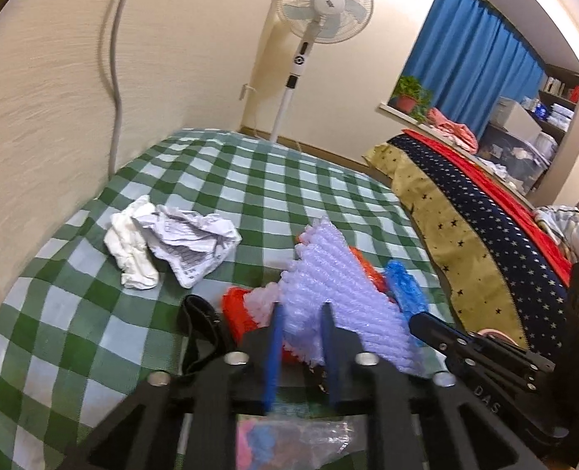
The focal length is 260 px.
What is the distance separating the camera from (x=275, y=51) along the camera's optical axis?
45.67 inches

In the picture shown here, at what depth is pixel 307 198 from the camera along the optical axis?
0.397m

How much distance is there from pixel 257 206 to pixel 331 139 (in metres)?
1.304

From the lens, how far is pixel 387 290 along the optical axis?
8.23 inches

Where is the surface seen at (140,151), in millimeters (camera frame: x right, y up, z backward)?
(-242, 137, -349)

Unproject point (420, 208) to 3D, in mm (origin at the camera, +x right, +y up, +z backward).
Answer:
(415, 89, -738)

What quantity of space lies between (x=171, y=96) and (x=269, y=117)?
111.0 cm

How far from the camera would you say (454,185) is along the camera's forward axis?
0.606 m

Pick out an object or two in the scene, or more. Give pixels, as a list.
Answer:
- foam net (336, 291)

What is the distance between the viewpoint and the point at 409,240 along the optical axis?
1.241 feet

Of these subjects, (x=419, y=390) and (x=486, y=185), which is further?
(x=486, y=185)

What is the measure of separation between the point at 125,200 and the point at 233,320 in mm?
187

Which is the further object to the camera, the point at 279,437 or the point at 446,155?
the point at 446,155

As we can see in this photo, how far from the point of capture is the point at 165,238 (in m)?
0.194

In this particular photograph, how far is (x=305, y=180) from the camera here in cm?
44.3

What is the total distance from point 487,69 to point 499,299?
248.2 cm

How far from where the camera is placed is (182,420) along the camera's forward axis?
5.8cm

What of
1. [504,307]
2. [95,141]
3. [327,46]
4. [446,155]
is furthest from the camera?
[327,46]
